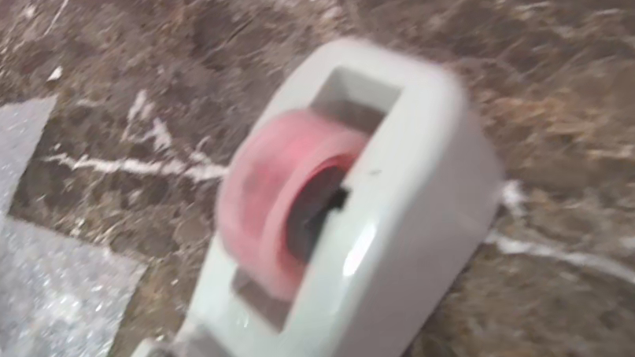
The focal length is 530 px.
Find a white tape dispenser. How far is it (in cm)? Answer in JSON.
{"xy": [360, 189], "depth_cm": 12.8}
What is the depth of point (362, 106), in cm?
14.3
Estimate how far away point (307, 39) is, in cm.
22.5
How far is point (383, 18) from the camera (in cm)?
20.9
